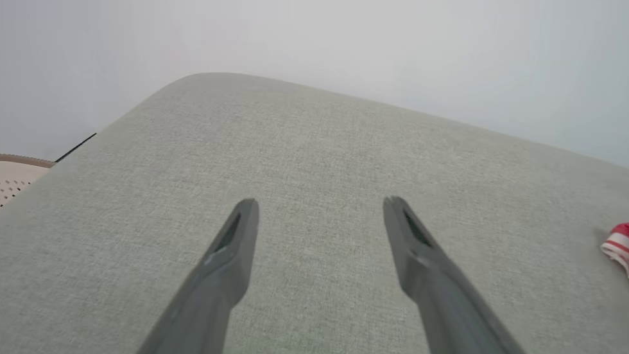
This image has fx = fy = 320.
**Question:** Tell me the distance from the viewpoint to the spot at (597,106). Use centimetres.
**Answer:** Measured from the camera, the spot at (597,106) is 56.0 cm away.

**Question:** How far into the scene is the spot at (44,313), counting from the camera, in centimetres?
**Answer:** The spot at (44,313) lies at roughly 17.4 cm from the camera.

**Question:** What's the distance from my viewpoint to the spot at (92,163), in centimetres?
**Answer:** Looking through the camera, the spot at (92,163) is about 27.5 cm away.

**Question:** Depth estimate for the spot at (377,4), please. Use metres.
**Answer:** Along the camera's viewing axis, the spot at (377,4) is 0.524 m out.

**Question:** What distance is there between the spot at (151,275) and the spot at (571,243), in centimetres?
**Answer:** A straight line from the spot at (151,275) to the spot at (571,243) would be 32.1 cm long.

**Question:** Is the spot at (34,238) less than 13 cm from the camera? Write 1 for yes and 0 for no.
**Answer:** 0

